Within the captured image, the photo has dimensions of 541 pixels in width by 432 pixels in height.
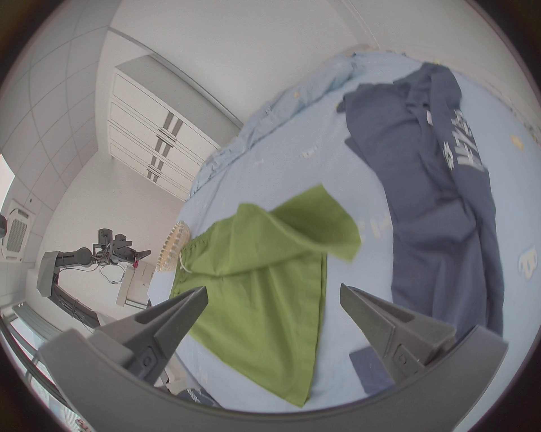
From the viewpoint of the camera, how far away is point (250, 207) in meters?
0.206

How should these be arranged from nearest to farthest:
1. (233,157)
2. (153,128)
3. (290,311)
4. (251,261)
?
(290,311) → (251,261) → (233,157) → (153,128)

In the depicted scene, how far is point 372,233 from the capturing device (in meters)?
0.160

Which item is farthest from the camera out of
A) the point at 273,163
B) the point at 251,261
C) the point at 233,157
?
the point at 233,157

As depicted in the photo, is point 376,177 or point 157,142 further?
point 157,142

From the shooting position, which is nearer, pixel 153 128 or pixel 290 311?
pixel 290 311

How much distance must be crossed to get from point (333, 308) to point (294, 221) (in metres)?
0.126

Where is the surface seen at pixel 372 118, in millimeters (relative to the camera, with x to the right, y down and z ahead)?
(215, -204, 228)

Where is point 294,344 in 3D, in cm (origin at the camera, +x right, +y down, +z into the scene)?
(3.1, 16.1, 14.6)

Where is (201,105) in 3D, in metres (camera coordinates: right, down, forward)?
(-0.748, -1.222, 1.271)

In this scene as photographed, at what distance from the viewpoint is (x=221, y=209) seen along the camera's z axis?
54.4 cm

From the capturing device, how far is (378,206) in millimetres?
169

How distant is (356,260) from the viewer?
159 mm

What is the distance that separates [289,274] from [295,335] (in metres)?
0.085

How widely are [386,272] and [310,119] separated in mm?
488

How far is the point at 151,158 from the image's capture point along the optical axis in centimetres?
158.4

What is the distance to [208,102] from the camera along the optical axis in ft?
4.422

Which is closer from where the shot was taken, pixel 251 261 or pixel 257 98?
pixel 251 261

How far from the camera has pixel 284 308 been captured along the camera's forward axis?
183 mm

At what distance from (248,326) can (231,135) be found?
176.5 cm

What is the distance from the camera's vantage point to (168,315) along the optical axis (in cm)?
5.1

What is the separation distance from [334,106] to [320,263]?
46.6cm

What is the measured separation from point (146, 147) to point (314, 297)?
2.282 metres
